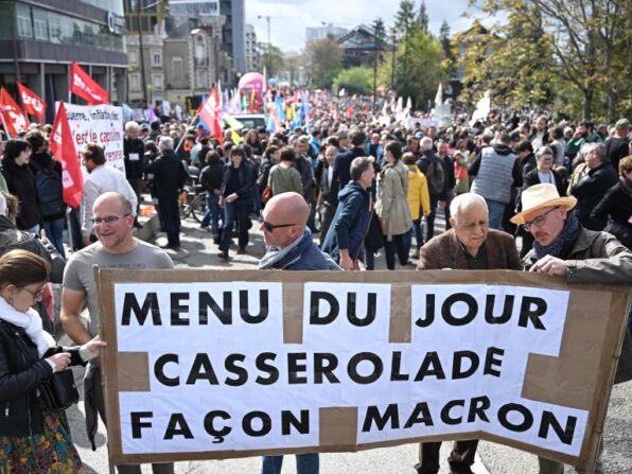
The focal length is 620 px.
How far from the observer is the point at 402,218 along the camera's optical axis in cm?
829

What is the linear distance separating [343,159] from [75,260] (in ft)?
21.0

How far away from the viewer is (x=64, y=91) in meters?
42.8

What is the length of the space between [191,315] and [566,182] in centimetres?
855

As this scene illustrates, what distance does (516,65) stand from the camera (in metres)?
20.4

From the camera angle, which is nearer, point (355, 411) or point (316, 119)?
point (355, 411)

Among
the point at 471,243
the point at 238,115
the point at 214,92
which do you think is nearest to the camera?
the point at 471,243

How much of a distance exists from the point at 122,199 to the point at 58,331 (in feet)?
10.8

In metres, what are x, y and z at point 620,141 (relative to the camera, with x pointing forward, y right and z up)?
(11.34, 5.57, 1.74)

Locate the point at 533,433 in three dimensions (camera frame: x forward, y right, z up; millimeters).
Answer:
(3159, 1110, -999)

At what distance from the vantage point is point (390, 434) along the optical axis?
3.15m

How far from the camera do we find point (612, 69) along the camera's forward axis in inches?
763

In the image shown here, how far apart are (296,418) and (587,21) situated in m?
20.0

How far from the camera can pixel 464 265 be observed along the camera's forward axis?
153 inches

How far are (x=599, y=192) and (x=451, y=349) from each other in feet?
16.8

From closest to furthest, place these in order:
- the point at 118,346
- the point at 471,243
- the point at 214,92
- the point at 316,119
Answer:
1. the point at 118,346
2. the point at 471,243
3. the point at 214,92
4. the point at 316,119

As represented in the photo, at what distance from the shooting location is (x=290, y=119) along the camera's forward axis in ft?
89.4

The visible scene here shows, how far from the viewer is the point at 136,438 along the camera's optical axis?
9.81ft

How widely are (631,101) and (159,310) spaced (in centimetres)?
2034

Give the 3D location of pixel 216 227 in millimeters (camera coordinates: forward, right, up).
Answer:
(10675, -1714, 165)

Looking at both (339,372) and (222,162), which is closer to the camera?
(339,372)

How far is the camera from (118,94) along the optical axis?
56112 millimetres

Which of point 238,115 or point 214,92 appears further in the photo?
point 238,115
